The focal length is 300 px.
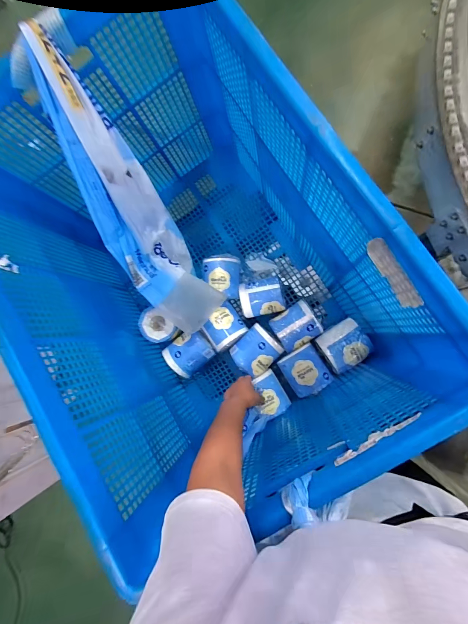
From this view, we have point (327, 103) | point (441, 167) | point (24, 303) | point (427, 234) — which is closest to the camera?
point (24, 303)

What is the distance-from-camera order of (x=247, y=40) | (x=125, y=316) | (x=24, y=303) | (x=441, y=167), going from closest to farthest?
(x=247, y=40)
(x=24, y=303)
(x=441, y=167)
(x=125, y=316)

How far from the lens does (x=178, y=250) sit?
0.786m

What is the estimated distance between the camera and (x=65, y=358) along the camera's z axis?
20.97 inches

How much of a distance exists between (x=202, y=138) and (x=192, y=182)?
5.32 inches

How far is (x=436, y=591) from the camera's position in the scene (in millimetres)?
203

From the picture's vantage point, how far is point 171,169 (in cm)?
89.3

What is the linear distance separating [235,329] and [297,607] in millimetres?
636

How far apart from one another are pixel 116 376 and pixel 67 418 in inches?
6.96

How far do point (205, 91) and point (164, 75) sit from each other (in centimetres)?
11.2

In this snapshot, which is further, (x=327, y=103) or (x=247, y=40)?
(x=327, y=103)

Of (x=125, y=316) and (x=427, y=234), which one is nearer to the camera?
(x=427, y=234)

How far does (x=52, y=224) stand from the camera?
2.403 ft

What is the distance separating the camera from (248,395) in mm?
663

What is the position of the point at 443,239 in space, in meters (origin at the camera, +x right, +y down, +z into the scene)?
(0.459, -0.159, 0.662)

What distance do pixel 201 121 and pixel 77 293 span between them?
54.6cm

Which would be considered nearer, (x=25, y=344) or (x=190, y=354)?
(x=25, y=344)

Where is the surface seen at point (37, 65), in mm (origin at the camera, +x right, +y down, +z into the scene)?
(-306, -385, 470)

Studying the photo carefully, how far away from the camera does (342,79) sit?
1.548 m

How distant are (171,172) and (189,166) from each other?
0.203 ft

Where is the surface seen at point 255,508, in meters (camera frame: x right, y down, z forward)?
(0.031, 0.276, 0.423)

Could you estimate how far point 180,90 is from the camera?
681mm

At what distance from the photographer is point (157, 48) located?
0.576m
